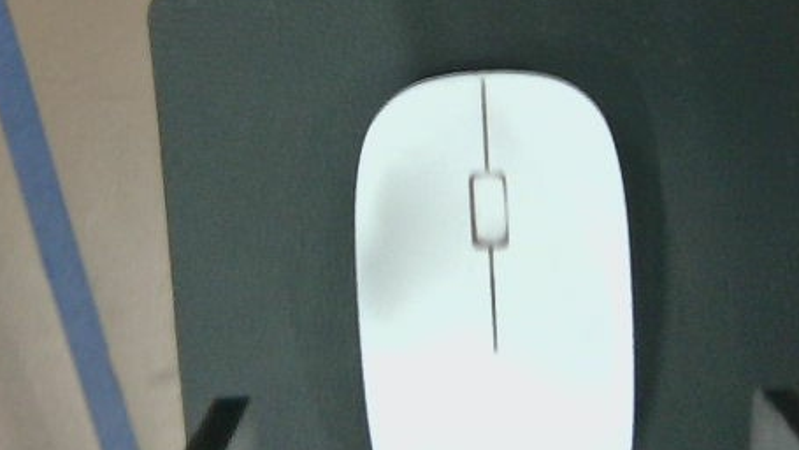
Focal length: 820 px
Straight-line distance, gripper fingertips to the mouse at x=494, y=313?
About 0.022 metres straight-line.

